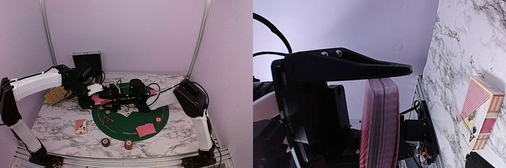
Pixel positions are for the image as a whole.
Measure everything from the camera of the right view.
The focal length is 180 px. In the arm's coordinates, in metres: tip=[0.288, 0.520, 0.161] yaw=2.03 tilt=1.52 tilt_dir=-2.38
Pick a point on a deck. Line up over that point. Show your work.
Deck: pixel (380, 134)
Going straight down, the gripper lands at: (396, 166)
Offset right in the image ≈ 0.018 m (as if seen from straight overhead; perspective puts the point's pixel left of the landing spot)
Offset up in the image ≈ 0.011 m
Image right, in the arm's axes = (cos(yaw), sin(yaw)) = (cos(2.03), sin(2.03)) = (-0.443, 0.896)
Image up, in the arm's axes = (-sin(yaw), cos(yaw)) = (-0.896, -0.443)
Move = offset right * image right + offset up * image up = 0.018 * (-0.443, 0.896) + 0.011 * (-0.896, -0.443) = (-0.018, 0.011) m
New position = tip + move = (0.288, 0.520) + (-0.018, 0.011) = (0.270, 0.531) m
Distance to move = sqrt((-0.018)^2 + 0.011^2) = 0.021 m
Lined up already (within 0.02 m)? 0.021 >= 0.02, so no
